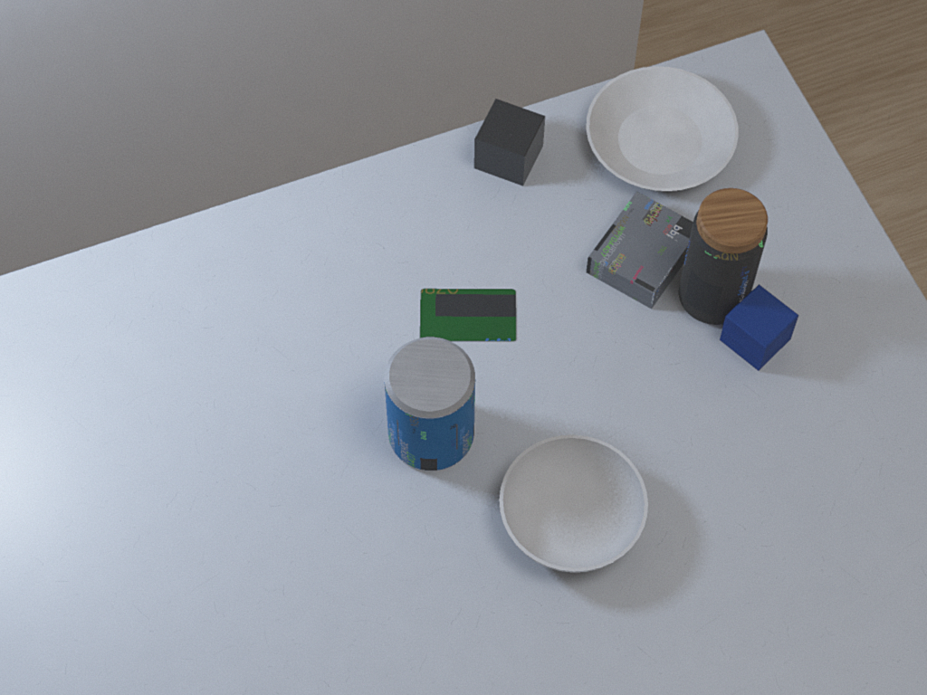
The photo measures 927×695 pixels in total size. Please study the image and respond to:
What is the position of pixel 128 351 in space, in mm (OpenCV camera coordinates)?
(-296, 4, 1596)

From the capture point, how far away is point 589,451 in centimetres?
152.7

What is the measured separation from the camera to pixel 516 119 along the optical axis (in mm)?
1657

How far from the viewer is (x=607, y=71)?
7.224 feet

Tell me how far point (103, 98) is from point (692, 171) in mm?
630

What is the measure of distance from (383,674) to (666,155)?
56.5cm

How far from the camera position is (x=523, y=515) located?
151.4 cm

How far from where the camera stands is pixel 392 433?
151.6 centimetres

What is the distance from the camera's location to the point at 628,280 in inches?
63.05

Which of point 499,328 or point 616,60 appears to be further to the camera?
point 616,60

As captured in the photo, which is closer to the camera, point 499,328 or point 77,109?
point 499,328

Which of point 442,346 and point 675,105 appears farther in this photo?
point 675,105

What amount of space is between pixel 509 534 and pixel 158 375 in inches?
13.67

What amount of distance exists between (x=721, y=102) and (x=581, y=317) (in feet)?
0.855

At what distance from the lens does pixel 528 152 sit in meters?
1.646

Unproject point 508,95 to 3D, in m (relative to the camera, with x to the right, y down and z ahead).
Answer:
(0.054, -0.302, 2.163)

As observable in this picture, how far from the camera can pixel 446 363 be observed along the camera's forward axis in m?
1.467
